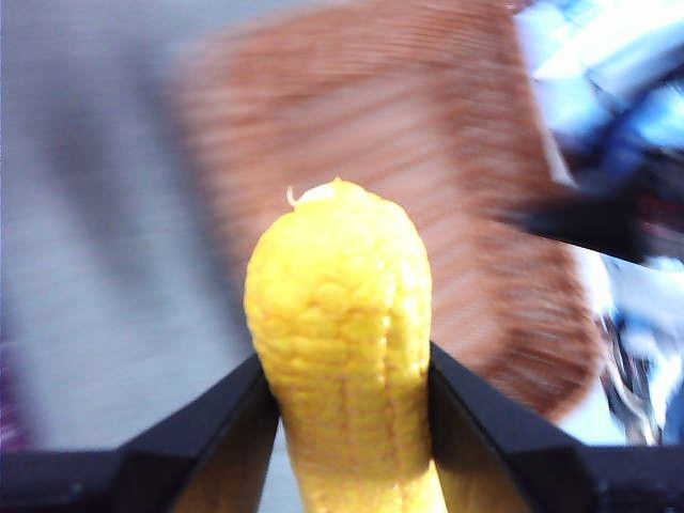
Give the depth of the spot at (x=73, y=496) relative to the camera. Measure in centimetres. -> 6.1 cm
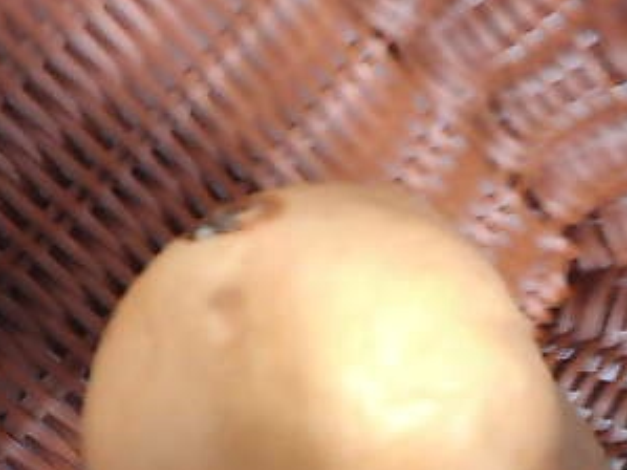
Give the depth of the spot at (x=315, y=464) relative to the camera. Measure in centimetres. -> 10.7 cm
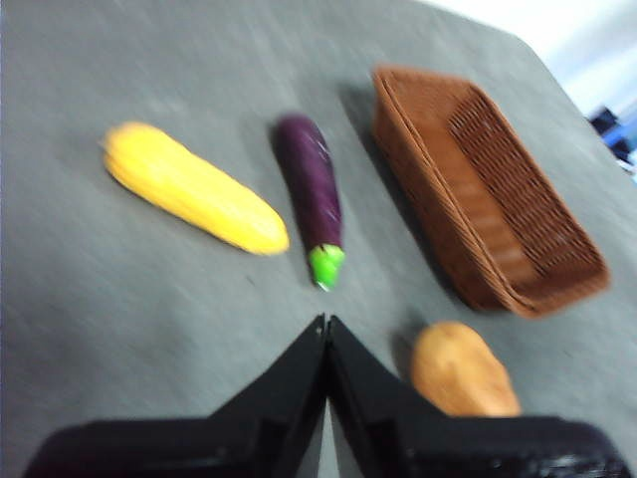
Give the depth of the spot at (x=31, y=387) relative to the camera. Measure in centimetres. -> 22.0 cm
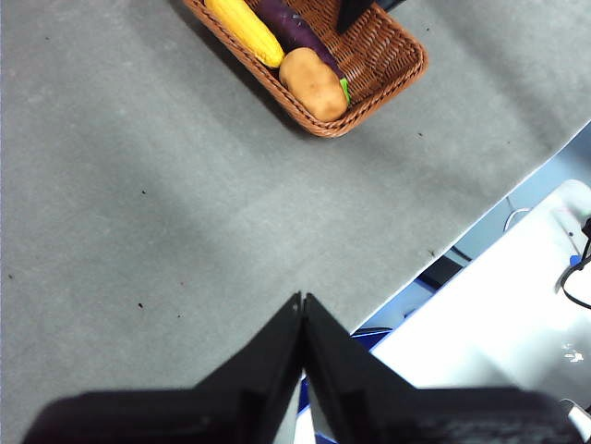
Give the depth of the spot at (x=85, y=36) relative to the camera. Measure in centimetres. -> 51.8 cm
